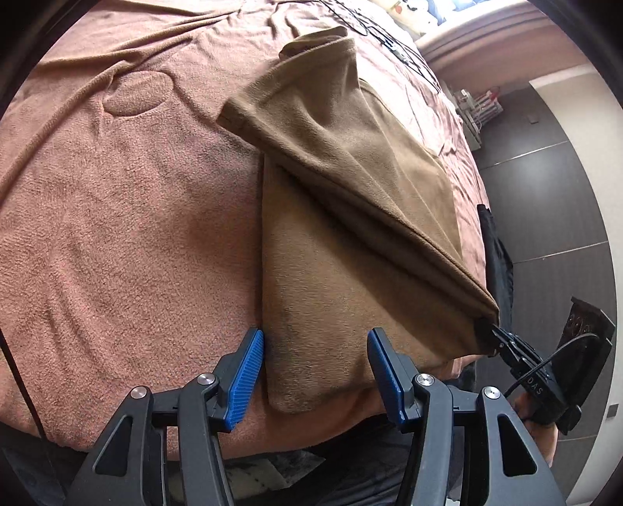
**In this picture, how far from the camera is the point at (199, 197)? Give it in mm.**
121 mm

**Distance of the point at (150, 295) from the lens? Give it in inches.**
3.8 in

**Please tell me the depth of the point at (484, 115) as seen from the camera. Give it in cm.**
111.2 cm

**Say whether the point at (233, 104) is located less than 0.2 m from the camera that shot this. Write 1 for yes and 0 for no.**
1

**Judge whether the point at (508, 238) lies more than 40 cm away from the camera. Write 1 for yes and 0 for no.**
1

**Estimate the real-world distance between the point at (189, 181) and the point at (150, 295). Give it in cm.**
6.7 cm

